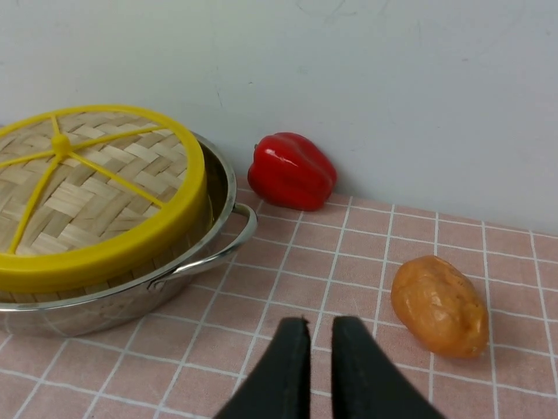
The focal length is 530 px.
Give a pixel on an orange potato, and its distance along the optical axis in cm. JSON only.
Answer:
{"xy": [439, 305], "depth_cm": 38.7}

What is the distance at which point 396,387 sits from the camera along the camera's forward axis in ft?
0.27

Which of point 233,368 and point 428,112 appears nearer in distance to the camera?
point 233,368

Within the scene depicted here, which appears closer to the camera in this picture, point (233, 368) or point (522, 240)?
point (233, 368)

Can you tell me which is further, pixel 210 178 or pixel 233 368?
pixel 210 178

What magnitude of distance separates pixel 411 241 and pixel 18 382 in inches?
14.34

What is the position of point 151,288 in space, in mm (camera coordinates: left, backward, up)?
(96, -402, -60)

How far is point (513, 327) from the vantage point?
1.445 feet

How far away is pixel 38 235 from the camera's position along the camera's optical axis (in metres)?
0.40

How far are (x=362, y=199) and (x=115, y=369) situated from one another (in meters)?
0.31

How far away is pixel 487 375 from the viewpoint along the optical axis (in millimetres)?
403

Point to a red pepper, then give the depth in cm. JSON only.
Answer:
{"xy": [291, 171], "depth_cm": 53.3}

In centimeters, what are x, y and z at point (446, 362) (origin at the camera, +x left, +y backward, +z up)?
(-13.3, -41.2, -12.1)

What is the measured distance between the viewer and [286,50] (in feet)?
1.70

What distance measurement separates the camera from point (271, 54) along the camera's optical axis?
20.70 inches

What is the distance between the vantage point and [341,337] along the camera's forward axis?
105 millimetres

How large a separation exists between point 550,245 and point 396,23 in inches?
10.66

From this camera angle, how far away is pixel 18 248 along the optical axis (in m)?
0.39

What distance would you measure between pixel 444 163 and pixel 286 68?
0.19 m
